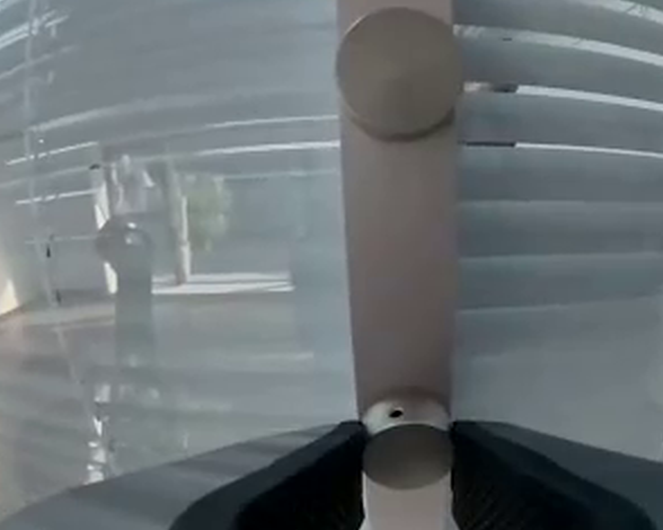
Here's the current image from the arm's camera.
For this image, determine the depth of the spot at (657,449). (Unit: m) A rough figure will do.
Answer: About 0.14 m.
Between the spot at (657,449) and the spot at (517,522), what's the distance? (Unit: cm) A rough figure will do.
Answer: About 19 cm.
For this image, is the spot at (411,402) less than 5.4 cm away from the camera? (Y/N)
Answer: N.
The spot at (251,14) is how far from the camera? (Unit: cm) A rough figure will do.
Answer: About 11 cm.
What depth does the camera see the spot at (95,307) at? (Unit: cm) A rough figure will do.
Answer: About 15 cm.
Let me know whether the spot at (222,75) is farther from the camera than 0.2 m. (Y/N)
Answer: N.
